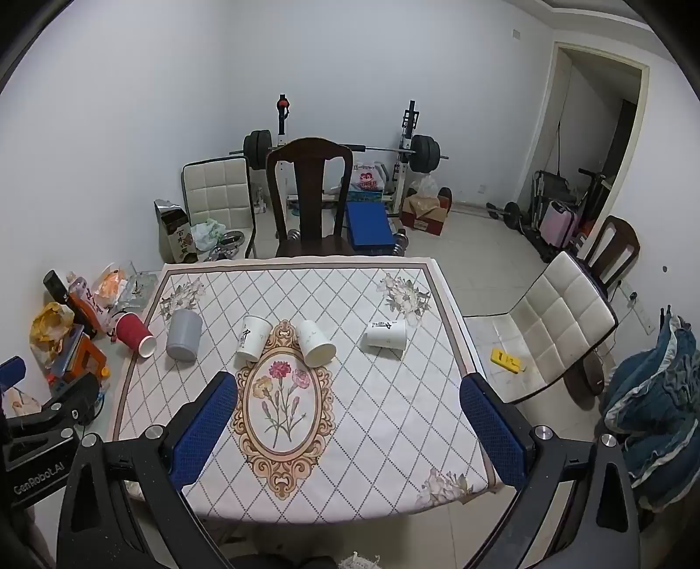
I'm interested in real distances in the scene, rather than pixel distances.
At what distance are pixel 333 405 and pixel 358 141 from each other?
221.8 cm

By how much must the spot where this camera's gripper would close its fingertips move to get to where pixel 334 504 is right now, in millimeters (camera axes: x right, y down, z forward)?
(-25, 335, 250)

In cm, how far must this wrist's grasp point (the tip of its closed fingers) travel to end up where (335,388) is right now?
44.3

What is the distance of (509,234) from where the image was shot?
2.45 meters

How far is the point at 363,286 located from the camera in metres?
0.75

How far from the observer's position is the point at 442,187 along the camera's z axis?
97.61 inches

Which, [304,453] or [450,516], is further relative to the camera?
[450,516]

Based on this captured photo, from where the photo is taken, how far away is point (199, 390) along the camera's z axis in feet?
1.66

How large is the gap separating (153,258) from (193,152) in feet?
2.48

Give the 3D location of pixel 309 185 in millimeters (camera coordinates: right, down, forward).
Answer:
(-188, -545, 1231)

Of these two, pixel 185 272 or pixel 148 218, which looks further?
pixel 148 218

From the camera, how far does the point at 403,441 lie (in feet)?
1.54

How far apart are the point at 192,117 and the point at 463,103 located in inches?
85.75

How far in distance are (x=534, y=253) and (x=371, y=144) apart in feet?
6.34

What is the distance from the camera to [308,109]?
1804 millimetres

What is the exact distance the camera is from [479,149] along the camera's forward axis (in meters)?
2.15

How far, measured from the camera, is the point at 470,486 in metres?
0.40

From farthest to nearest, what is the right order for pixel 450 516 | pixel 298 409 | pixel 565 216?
pixel 565 216
pixel 450 516
pixel 298 409

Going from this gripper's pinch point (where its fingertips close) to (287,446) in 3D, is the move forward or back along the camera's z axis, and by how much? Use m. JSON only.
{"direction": "forward", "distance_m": 0.321}

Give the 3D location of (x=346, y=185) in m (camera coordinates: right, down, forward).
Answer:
(-0.007, -0.557, 1.273)

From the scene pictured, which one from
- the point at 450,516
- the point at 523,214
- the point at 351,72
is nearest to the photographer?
the point at 450,516

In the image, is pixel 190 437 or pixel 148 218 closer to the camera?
pixel 190 437

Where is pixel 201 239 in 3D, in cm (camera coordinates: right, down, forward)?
(-74.5, -29.4, 120.6)

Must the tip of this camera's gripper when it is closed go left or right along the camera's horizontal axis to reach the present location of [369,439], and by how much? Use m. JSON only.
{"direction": "right", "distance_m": 0.040}

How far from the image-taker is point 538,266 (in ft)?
6.91

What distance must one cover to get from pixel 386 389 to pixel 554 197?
2.99 m

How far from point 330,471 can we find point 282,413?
15.0 cm
